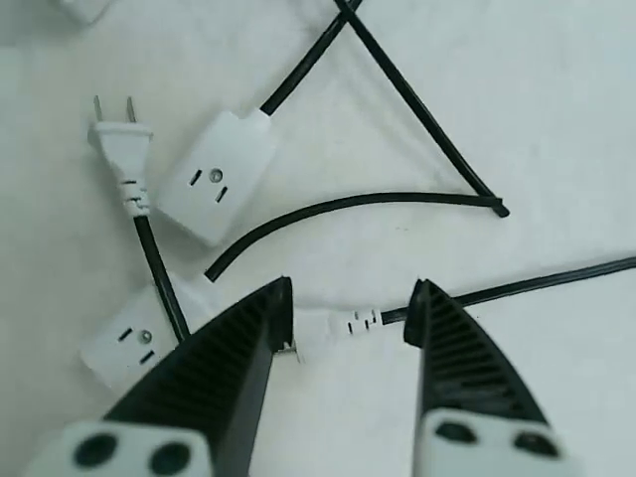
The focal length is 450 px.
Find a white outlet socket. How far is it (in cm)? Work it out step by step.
Position in the image: (211, 186)
Edges: (183, 227), (261, 111)
Size in the image = √((261 − 183)² + (227 − 111)²) = 140 px
Real size ≈ 5.8 cm
Depth = focal length × real size ÷ size in the image = 450 × 5.8 ÷ 140 = 18.6 cm
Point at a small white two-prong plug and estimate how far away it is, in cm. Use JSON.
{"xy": [122, 143], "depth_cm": 17.6}
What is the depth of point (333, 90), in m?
0.193
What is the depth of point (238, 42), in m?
0.192
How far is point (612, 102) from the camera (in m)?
0.195
